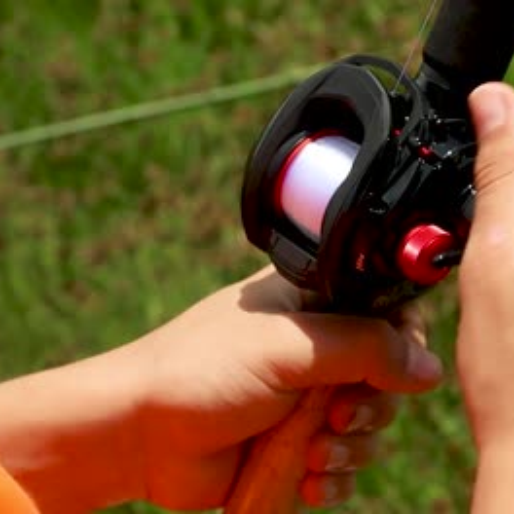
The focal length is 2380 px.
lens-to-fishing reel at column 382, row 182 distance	29.8 inches
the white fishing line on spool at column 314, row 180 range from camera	30.6 inches
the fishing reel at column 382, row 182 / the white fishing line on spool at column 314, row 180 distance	1.2 inches
